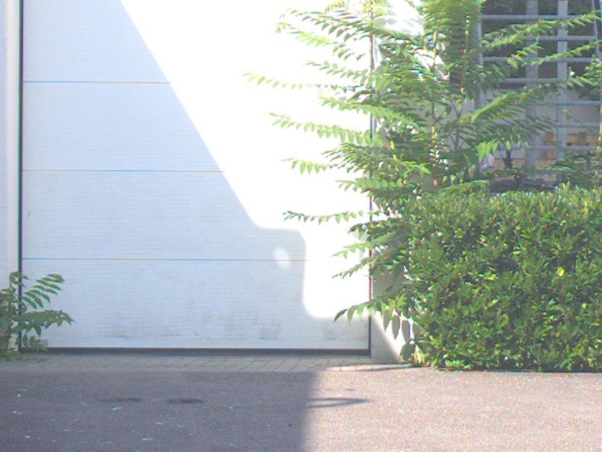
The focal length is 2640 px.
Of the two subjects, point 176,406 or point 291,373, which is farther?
point 291,373

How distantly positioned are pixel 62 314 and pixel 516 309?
358 cm

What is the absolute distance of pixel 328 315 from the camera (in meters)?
18.4

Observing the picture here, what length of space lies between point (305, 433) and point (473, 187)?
183 inches

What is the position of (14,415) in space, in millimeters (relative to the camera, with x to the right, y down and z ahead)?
(-1425, 934, 13270)

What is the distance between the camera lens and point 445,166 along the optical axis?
55.9 feet

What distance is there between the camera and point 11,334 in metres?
17.8

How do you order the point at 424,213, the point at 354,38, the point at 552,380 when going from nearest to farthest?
1. the point at 552,380
2. the point at 424,213
3. the point at 354,38

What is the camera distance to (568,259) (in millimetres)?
15610

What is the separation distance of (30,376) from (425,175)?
345 centimetres

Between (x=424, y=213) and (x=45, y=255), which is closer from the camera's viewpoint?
(x=424, y=213)

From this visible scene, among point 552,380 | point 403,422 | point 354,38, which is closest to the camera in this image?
point 403,422

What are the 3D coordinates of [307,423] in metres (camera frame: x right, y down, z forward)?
(0.04, 0.96, 13.00)

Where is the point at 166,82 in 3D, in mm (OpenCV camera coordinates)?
(-937, -993, 18436)

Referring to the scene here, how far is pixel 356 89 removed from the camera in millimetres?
18078

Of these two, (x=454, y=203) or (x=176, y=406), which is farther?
(x=454, y=203)

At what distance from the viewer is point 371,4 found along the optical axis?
18.3m

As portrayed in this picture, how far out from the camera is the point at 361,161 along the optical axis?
59.8ft

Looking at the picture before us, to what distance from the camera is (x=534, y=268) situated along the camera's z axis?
15696mm

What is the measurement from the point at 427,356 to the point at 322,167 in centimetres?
189

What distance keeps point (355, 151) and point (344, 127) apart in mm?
185

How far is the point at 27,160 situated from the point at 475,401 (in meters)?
4.71

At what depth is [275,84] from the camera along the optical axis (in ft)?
60.4
